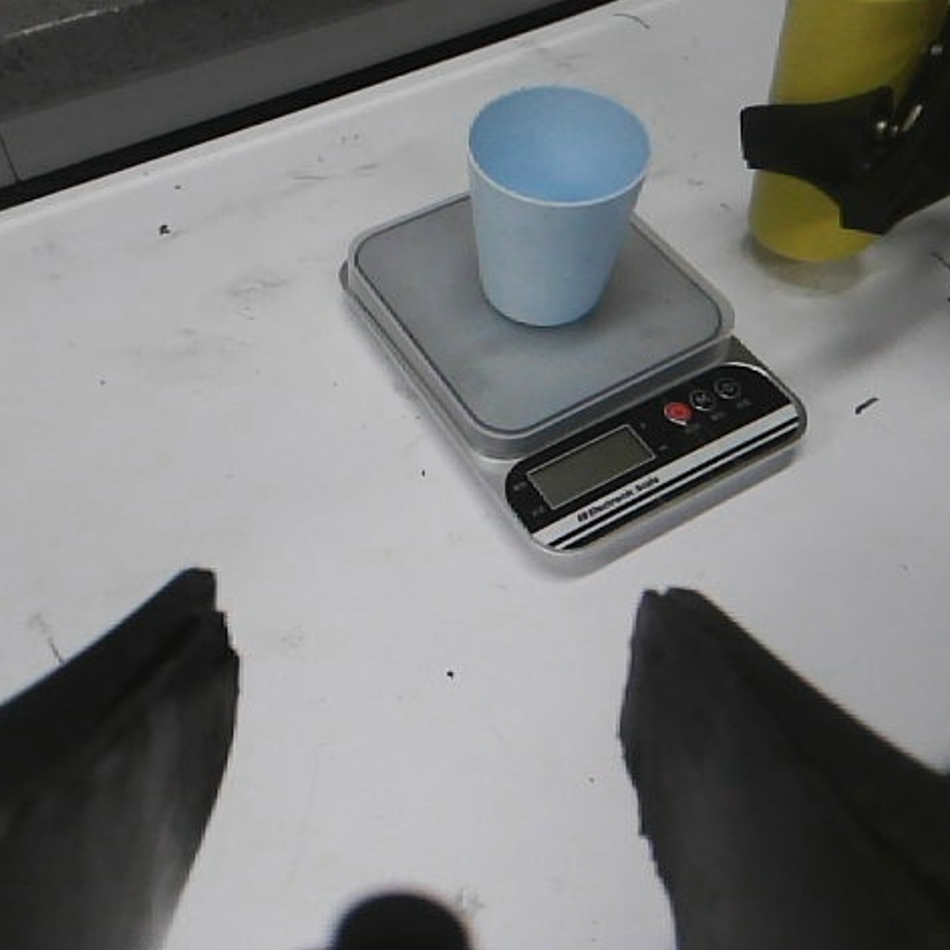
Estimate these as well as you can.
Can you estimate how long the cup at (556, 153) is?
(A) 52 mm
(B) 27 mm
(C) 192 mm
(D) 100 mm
(D) 100 mm
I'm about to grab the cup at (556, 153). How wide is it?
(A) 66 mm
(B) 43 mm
(A) 66 mm
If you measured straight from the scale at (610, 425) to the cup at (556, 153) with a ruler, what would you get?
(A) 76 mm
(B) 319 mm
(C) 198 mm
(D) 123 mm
(D) 123 mm
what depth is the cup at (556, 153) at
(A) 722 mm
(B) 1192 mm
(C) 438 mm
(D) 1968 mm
(C) 438 mm
